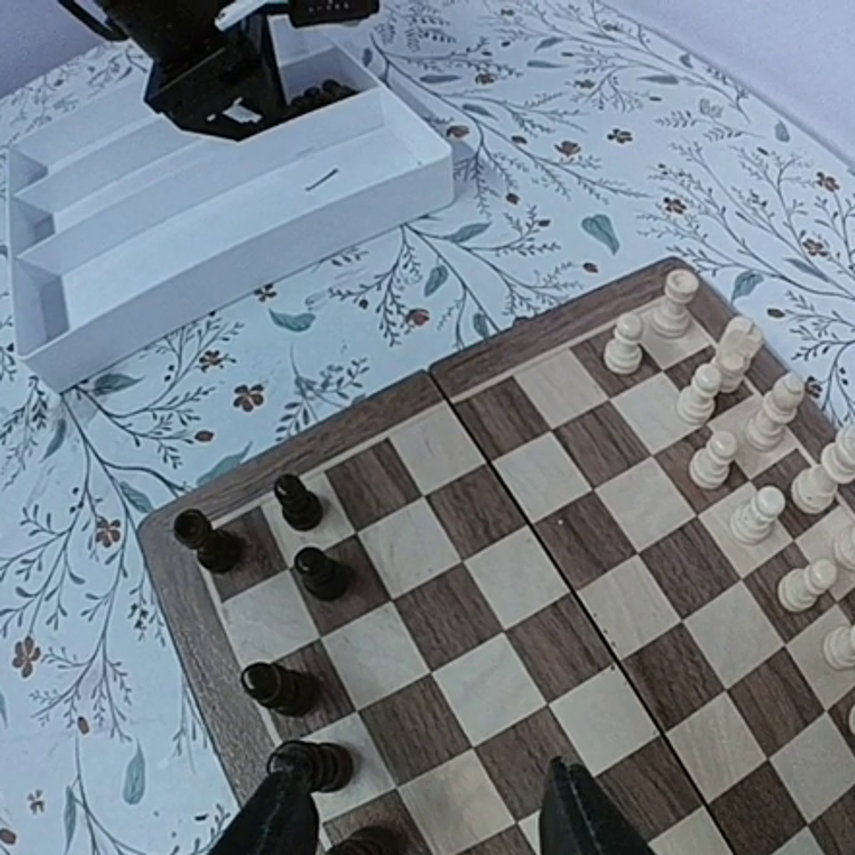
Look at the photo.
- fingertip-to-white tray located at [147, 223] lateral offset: 172mm left.
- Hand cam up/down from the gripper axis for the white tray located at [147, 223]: Up.
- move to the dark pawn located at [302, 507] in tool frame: 43mm left, 33mm down, 152mm forward.
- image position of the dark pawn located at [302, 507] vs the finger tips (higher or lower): Higher.
